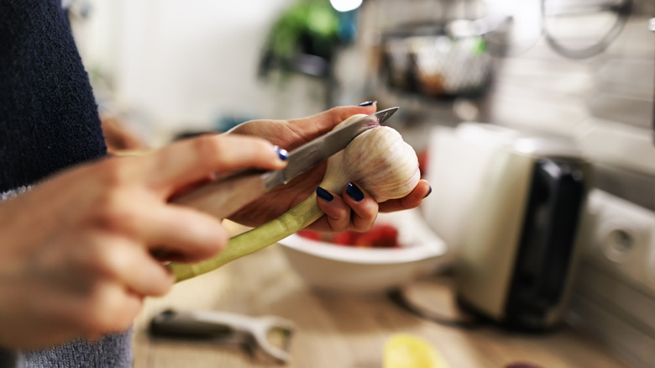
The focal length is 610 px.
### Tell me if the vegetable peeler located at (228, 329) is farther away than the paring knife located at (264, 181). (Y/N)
Y

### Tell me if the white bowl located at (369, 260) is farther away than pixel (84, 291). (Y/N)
Y

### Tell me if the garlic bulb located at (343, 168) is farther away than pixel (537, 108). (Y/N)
N

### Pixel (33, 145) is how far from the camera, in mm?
444 millimeters

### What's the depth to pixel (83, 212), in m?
0.317 meters

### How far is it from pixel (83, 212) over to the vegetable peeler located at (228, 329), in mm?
372 millimeters

